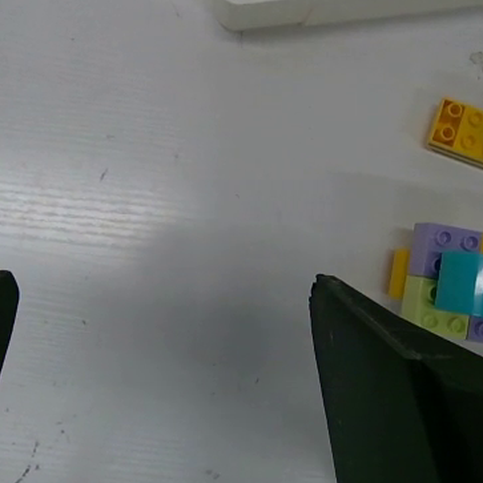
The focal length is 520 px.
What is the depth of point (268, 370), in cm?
34.7
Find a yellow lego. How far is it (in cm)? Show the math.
Position in the image: (463, 132)
Endpoints: (465, 162), (482, 110)
Size in pixels = sqrt((482 - 465)**2 + (162 - 110)**2) = 55 px
Physical size ~ 3.5 cm
Distance from the camera = focal length * physical size / size in pixels = 520 * 3.5 / 55 = 33.1 cm
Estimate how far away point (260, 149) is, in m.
0.353
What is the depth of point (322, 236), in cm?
35.2
